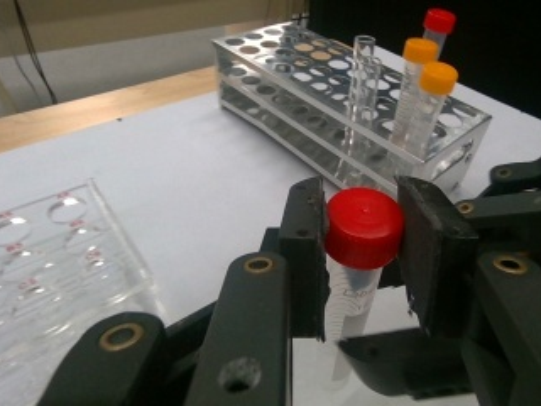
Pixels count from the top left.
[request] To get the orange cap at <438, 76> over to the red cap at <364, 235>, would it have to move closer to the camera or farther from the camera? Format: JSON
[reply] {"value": "closer"}
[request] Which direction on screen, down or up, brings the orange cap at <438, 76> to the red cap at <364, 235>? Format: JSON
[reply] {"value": "down"}
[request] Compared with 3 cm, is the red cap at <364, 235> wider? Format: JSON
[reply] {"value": false}
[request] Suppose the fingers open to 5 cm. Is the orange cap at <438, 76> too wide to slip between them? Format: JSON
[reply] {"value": false}
